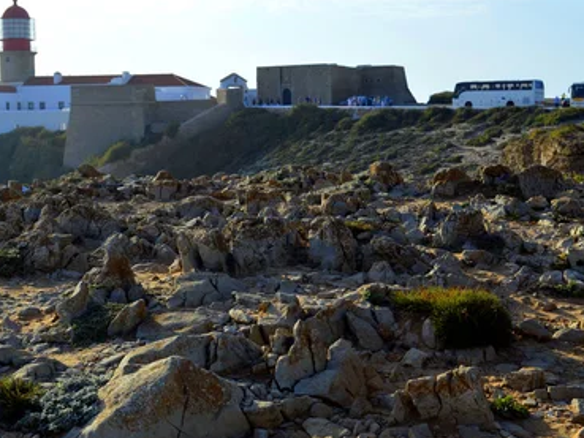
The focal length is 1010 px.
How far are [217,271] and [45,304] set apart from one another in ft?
6.77

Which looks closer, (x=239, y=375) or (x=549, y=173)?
(x=239, y=375)

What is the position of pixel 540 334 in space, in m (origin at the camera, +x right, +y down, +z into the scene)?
(2.40, 1.12, 9.76)

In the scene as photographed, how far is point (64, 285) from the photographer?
12593mm

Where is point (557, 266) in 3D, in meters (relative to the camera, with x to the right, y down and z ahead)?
(3.29, 0.59, 12.49)

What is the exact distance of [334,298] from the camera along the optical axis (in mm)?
10805

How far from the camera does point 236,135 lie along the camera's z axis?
173 ft

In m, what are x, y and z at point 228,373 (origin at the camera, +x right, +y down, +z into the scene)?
(-0.52, 1.28, 8.39)

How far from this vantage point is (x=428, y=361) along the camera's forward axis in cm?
907

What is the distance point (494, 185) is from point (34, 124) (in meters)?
55.4

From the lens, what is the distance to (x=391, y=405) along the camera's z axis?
25.7 feet

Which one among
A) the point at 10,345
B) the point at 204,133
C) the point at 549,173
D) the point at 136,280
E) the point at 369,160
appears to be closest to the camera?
the point at 10,345

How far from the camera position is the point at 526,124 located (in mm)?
39816

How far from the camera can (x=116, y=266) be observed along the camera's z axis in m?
11.0

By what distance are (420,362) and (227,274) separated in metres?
3.70

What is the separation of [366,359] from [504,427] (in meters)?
1.82

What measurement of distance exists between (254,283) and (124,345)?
262 cm

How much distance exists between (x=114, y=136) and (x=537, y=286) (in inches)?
1852

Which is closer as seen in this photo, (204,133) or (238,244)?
(238,244)

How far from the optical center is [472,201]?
18.0 meters

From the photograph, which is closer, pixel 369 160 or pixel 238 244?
pixel 238 244

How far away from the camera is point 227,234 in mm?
13075

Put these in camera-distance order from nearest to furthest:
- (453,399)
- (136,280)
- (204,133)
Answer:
(453,399)
(136,280)
(204,133)
